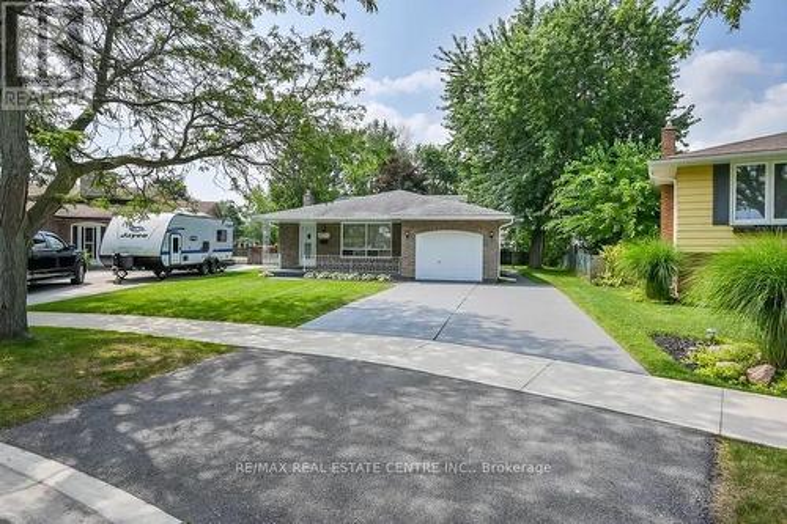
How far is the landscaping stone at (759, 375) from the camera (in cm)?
625.4
